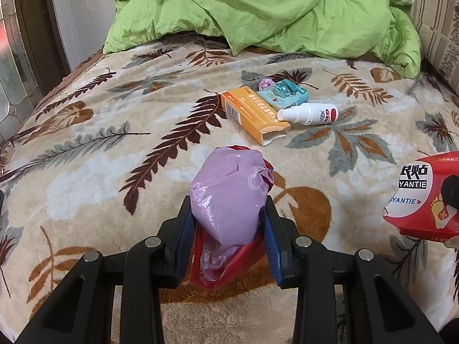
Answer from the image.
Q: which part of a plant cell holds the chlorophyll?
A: the chloroplasts
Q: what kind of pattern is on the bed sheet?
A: a leaf print
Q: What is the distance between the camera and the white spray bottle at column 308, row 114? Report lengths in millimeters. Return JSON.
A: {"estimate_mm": 255}
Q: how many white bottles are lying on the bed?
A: just one
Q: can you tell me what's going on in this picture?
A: a black gripper is over a leaf-print bed sheet with a shiny purple and red packet between its fingers, and a few small packages and a bunched-up green cover are further back.
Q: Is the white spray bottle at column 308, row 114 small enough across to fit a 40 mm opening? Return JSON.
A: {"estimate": true}
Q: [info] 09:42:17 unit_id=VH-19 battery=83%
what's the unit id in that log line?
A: the unit id is VH-19.
